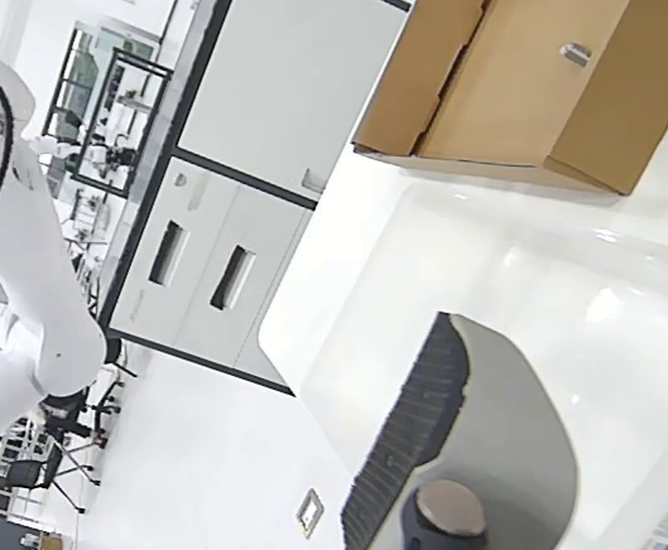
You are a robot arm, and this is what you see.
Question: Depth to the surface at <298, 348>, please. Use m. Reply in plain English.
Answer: The z-distance from the camera to the surface at <298, 348> is 0.827 meters.

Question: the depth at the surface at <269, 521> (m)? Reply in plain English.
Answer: The surface at <269, 521> sits 2.197 meters from the camera.

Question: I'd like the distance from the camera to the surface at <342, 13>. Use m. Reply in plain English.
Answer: Along the camera's viewing axis, the surface at <342, 13> is 1.136 meters out.

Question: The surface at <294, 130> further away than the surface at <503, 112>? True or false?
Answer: True.

